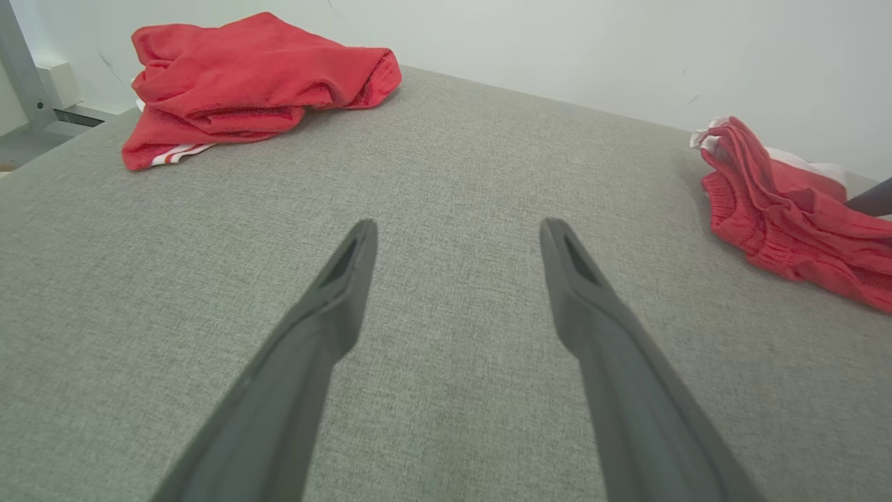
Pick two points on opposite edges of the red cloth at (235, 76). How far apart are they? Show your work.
Actual size ≈ 18.5 cm
Endpoints: (140, 98), (367, 47)
Size in pixels = √((367 - 140)² + (98 - 47)²) = 233 px
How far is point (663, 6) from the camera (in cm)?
55.9
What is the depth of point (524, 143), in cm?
35.3
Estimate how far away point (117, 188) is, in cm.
25.0
